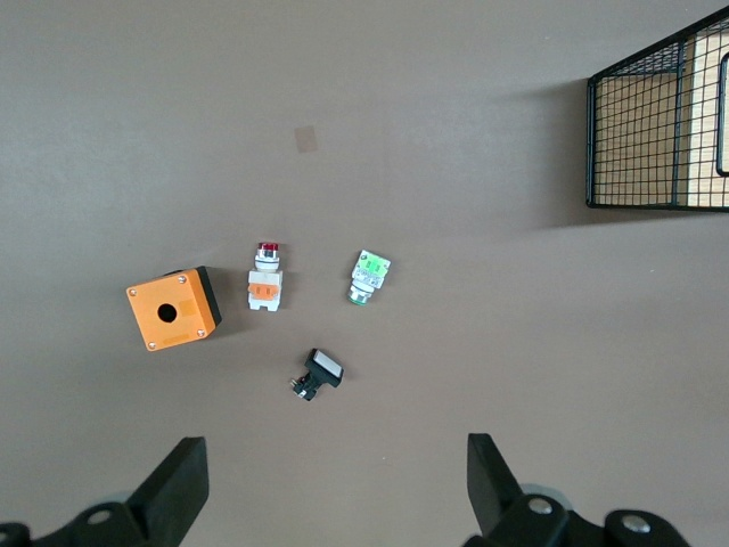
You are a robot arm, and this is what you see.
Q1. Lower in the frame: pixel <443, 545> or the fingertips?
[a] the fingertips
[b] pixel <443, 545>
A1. b

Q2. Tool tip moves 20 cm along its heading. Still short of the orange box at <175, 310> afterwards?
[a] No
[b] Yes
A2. b

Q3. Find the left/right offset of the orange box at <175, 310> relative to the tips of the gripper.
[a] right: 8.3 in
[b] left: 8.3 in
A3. b

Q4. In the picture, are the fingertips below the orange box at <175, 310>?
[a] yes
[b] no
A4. a

